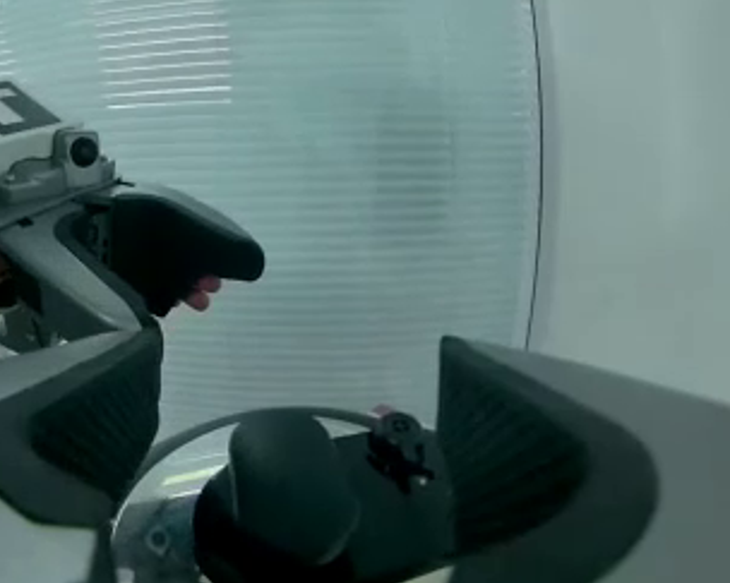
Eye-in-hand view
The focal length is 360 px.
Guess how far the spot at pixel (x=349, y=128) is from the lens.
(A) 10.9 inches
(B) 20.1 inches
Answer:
B
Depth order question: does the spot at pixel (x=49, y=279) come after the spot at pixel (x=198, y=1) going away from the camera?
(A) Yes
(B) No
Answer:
B
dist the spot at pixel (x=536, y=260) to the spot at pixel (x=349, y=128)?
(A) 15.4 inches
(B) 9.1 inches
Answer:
A
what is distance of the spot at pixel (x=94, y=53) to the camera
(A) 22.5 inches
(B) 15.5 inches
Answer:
B
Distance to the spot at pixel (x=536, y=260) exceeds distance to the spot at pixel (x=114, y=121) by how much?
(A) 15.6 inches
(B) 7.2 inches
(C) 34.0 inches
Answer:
B
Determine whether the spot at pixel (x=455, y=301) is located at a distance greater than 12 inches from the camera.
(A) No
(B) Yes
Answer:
B
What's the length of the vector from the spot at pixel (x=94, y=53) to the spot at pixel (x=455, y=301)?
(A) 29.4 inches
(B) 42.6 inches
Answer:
A
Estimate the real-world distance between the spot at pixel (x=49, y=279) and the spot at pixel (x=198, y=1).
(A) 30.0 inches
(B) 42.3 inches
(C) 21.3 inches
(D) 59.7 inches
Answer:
C
